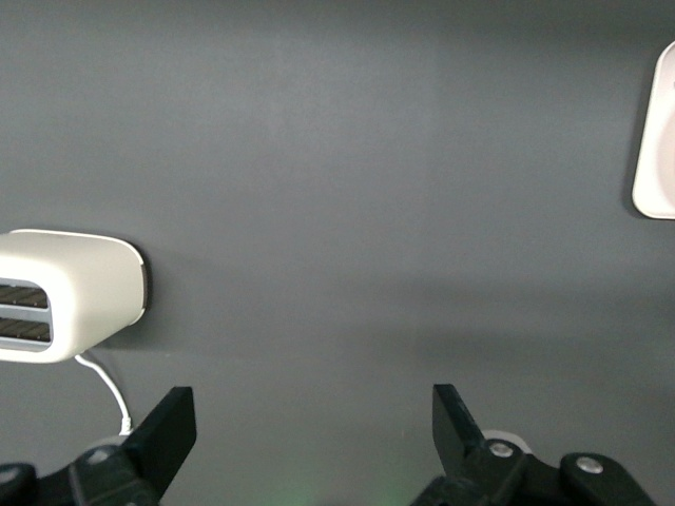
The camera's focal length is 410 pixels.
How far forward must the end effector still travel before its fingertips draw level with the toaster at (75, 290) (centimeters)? 31.0
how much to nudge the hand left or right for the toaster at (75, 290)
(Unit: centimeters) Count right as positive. -30.1
